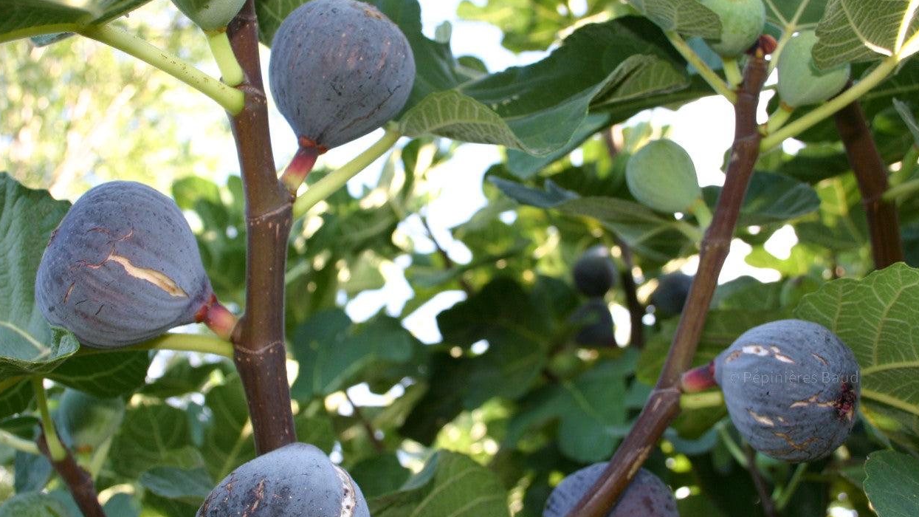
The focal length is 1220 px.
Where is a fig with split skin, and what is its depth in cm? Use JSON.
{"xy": [123, 269], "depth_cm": 34.5}
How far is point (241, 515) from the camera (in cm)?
31.9
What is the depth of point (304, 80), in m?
0.384
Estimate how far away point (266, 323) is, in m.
0.368
